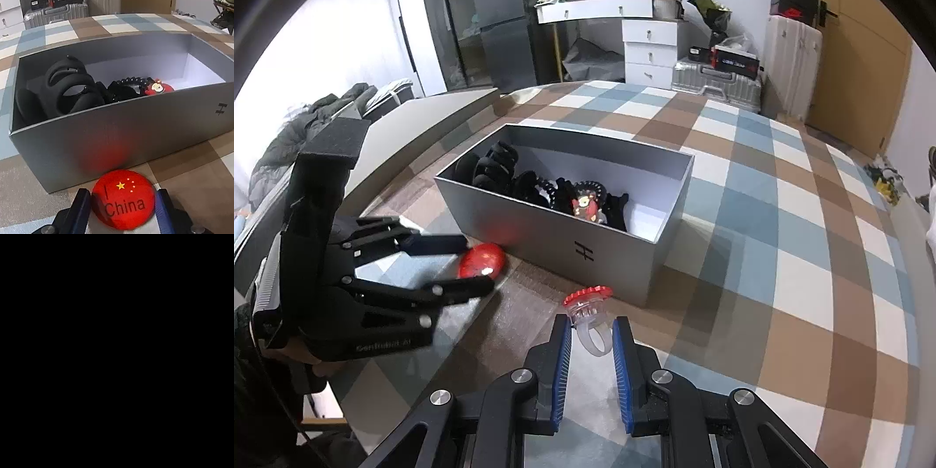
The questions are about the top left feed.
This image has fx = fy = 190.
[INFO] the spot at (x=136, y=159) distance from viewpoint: 0.14 meters.
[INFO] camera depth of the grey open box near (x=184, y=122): 0.13 meters.
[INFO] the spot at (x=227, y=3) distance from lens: 1.19 meters.
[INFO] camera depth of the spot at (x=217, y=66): 0.17 meters.
